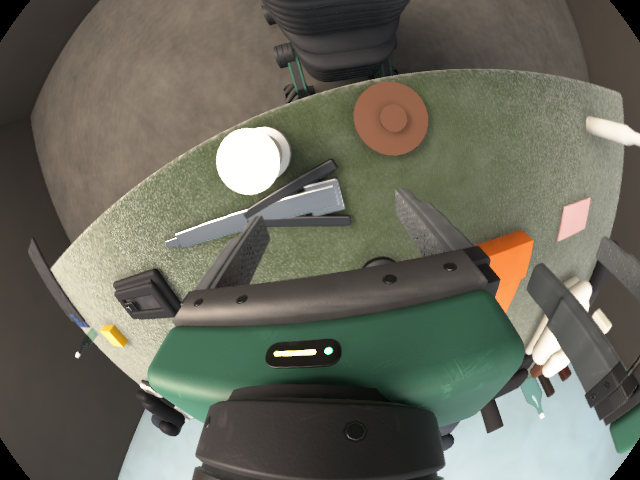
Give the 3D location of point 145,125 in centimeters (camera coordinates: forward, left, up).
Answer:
(90.0, 99.0, 64.9)

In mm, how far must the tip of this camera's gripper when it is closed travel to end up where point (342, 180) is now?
139

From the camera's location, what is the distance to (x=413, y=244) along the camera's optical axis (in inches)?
13.75

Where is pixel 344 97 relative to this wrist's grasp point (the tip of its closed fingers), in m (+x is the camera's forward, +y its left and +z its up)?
(0.067, -0.024, 0.163)

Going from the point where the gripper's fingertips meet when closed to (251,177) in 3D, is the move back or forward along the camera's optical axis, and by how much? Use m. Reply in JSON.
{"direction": "forward", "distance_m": 0.053}

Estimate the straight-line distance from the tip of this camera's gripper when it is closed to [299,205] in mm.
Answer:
141

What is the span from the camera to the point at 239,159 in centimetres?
22.8

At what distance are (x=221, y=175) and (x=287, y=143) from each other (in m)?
0.096

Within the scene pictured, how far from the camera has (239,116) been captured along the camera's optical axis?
904 millimetres

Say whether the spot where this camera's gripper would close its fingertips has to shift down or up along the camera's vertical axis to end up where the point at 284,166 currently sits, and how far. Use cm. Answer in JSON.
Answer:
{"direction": "up", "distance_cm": 7.7}

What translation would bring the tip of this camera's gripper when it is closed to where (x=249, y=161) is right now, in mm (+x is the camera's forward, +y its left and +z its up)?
(45, 85, 65)

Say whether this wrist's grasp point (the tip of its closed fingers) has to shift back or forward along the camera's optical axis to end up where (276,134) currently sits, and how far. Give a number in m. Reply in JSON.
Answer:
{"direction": "forward", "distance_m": 0.083}

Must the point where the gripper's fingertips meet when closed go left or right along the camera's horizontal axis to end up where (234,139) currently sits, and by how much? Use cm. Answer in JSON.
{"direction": "left", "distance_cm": 10.0}

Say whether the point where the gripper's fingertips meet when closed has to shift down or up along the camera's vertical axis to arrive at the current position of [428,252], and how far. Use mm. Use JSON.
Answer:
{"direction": "down", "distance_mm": 27}

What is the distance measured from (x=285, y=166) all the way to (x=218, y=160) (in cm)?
9.2

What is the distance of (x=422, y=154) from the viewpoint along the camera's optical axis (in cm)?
28.0

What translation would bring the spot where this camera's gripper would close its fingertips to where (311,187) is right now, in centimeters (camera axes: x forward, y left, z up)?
(12.0, 1.9, 5.1)

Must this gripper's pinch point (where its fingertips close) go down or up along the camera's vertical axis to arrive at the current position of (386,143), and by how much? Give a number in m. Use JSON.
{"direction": "up", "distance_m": 0.104}

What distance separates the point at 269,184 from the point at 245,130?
2.60 inches

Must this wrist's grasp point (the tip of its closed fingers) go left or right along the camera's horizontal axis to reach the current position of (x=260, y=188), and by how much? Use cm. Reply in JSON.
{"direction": "left", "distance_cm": 7.4}
